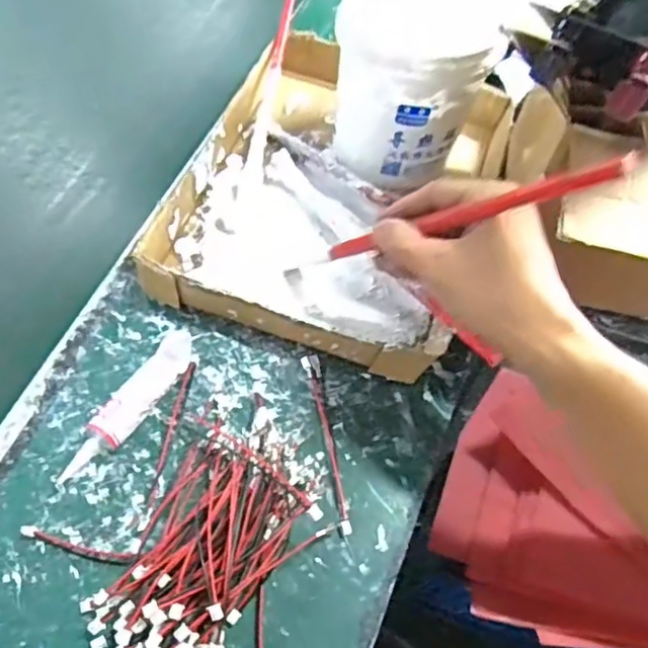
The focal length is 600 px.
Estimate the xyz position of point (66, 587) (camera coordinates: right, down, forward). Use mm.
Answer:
(-160, 162, 336)

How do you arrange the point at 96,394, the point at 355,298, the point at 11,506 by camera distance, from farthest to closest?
the point at 355,298, the point at 96,394, the point at 11,506

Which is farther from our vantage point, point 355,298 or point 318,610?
point 355,298

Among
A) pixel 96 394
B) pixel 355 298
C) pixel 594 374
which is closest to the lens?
pixel 594 374

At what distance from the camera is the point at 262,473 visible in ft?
1.19

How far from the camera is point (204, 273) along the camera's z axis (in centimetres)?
48.9

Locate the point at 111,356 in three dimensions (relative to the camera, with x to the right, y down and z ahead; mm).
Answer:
(-160, 26, 439)

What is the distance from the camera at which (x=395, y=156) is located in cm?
54.5

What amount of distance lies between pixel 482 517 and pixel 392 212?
63.8 cm

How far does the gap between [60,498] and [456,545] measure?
66.2cm

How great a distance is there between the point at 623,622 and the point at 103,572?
0.73m

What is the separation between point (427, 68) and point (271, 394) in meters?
0.26

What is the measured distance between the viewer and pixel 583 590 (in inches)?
31.59

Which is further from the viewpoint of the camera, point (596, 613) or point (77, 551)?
point (596, 613)

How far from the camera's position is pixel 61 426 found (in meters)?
0.40

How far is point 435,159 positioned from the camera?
550 mm

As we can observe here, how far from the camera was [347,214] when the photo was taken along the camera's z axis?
53.7cm

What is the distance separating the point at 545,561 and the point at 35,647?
2.350 feet

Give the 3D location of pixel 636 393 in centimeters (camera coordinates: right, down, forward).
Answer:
(15.3, 3.8, 31.8)

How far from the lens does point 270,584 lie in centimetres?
35.0

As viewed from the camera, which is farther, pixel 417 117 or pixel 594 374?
pixel 417 117

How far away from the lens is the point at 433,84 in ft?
1.62

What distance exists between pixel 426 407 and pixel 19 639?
1.017ft
